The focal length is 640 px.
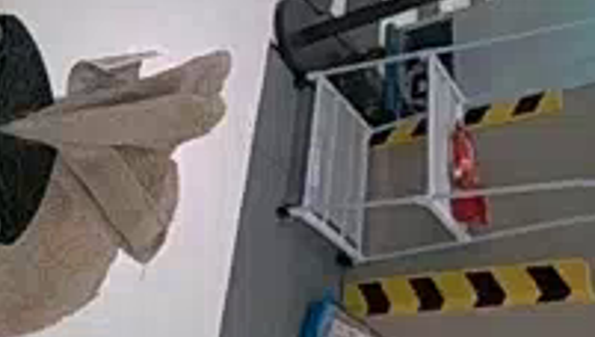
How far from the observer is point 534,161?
212.6 cm

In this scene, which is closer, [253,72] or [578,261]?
[253,72]

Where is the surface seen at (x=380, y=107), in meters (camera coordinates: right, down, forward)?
(0.339, -0.253, 2.661)

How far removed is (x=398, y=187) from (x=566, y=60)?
728mm

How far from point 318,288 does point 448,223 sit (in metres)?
0.497

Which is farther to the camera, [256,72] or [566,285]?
[566,285]

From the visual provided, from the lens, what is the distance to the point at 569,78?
2202 millimetres

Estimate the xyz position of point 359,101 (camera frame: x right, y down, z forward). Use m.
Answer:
(0.246, -0.269, 2.577)

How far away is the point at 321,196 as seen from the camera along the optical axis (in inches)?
84.42

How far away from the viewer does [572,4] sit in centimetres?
235.5

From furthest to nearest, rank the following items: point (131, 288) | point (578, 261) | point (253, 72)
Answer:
point (578, 261) → point (253, 72) → point (131, 288)

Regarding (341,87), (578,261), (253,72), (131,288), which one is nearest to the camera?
(131,288)

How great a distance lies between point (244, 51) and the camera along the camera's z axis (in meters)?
0.575

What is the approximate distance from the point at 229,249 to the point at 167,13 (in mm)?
193

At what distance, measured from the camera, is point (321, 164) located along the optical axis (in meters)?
2.164

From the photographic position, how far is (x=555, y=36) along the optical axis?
7.433 ft

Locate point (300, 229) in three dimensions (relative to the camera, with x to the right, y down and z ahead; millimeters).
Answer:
(7, 197, 2138)

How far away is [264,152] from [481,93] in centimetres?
86.5

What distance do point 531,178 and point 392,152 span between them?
53.2 cm

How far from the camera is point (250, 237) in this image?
1897 mm

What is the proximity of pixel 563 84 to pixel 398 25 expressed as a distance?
883mm

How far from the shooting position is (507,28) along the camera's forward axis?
8.075 ft
